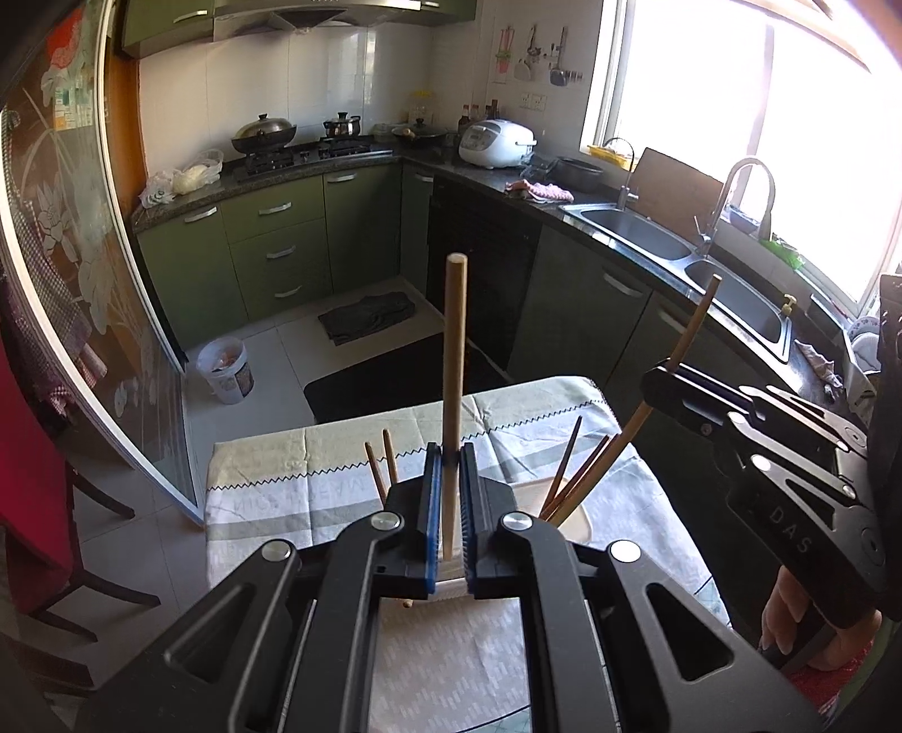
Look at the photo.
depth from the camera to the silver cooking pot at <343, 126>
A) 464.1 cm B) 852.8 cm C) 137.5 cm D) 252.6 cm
C
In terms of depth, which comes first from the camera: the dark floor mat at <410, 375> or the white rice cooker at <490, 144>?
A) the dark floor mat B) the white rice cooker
B
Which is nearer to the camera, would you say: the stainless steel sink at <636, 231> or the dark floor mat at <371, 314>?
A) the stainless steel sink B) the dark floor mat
A
